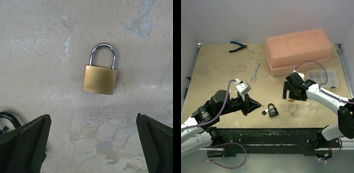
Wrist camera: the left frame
The true width of the brass padlock at (100, 79) is 35 millimetres.
The span of the brass padlock at (100, 79) along its longest direction is 57 millimetres.
